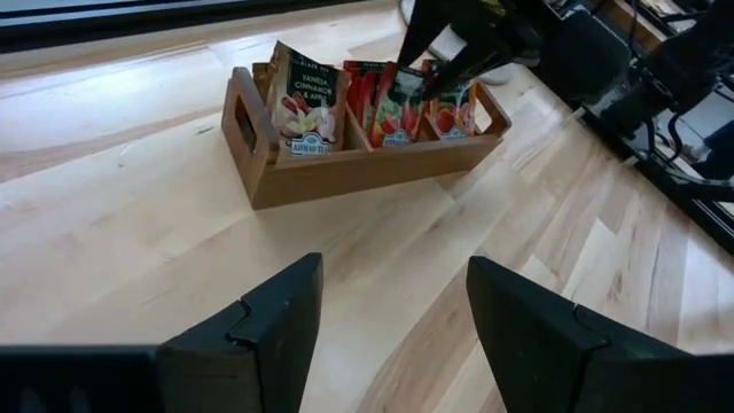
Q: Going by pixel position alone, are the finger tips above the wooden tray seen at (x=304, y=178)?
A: No
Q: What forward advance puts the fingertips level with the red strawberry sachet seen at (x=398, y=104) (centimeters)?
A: About 21.4 cm
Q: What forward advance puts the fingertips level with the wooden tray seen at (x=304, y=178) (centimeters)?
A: About 15.2 cm
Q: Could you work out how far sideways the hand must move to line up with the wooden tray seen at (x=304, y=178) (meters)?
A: 0.056 m left
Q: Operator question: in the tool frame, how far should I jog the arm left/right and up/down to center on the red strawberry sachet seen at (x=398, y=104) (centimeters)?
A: 1.2 cm right, 3.3 cm up
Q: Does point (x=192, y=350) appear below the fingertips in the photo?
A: Yes
